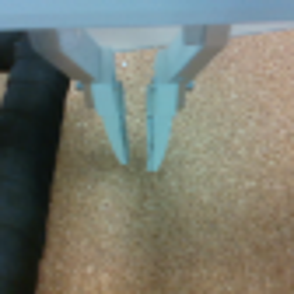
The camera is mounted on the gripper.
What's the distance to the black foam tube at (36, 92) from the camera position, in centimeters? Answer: roughly 17.9 cm
